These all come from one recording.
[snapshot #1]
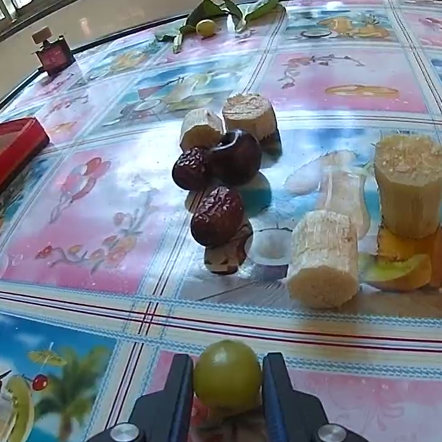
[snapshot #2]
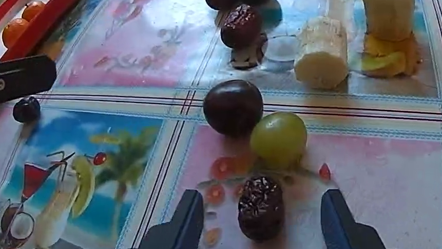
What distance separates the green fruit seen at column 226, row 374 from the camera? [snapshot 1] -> Roughly 10.6 centimeters from the viewpoint.
